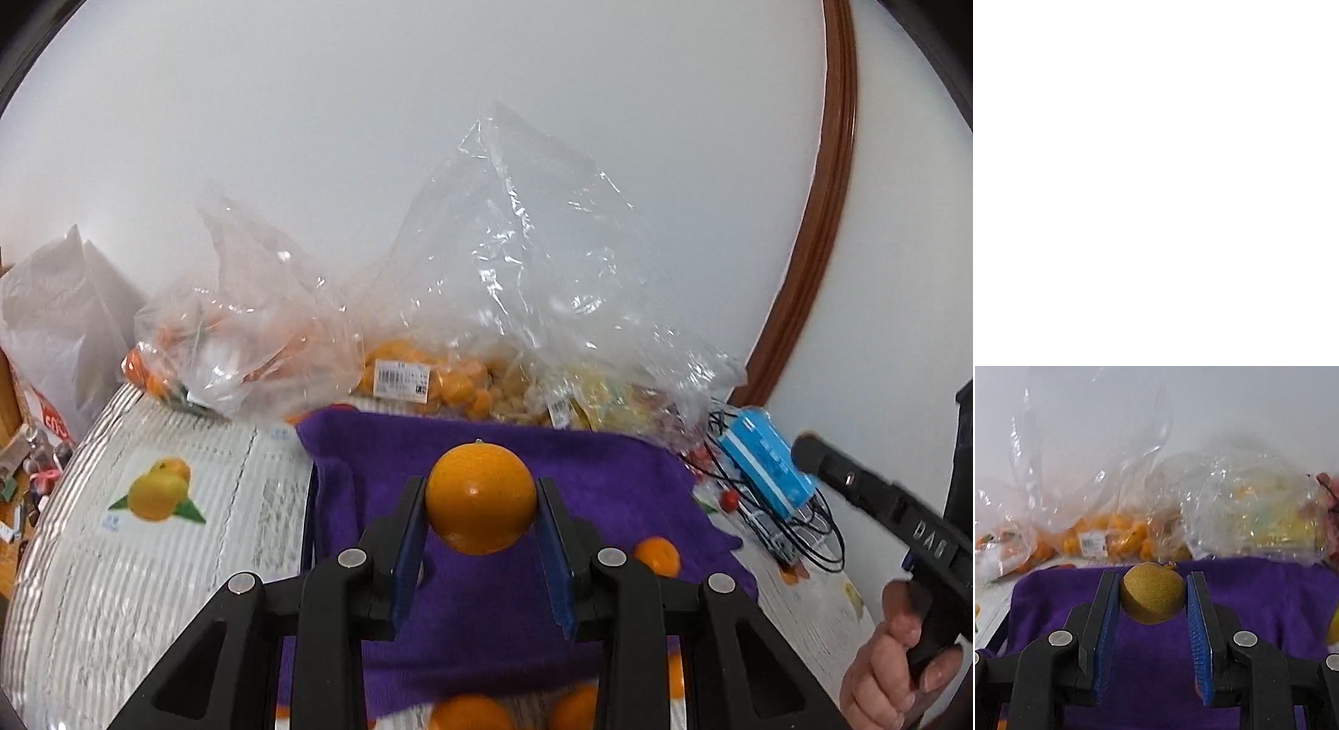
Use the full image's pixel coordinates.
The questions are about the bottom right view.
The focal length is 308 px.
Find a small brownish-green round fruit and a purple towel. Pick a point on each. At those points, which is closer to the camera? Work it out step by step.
Small brownish-green round fruit: pixel (1154, 600), depth: about 10.7 cm
Purple towel: pixel (1271, 602), depth: about 29.2 cm
Depths: 10.7 < 29.2
Closer: small brownish-green round fruit
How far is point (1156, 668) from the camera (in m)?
0.26
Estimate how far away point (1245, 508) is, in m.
0.31
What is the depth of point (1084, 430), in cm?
31.4
